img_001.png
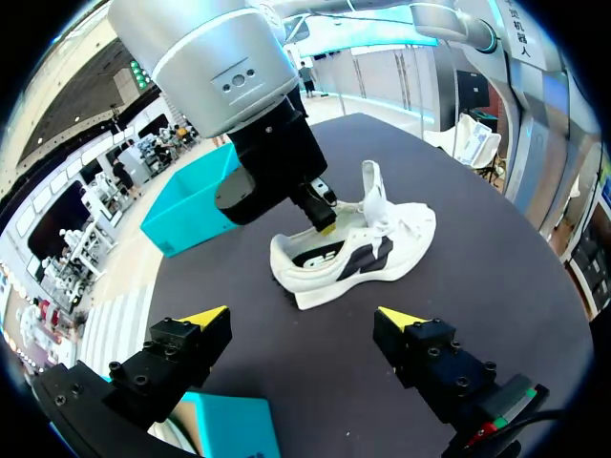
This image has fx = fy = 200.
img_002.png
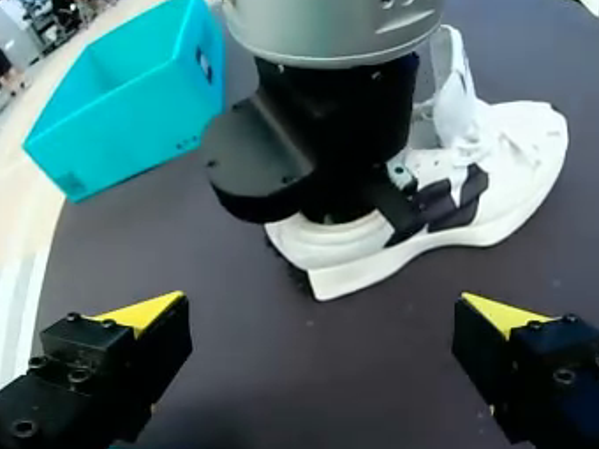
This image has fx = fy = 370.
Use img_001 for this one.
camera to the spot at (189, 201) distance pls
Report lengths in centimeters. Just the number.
42.5
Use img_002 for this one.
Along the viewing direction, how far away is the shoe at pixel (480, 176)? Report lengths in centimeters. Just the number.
26.3
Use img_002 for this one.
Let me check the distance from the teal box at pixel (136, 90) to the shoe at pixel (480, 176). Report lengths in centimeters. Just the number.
40.4
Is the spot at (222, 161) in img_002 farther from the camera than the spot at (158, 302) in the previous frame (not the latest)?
No
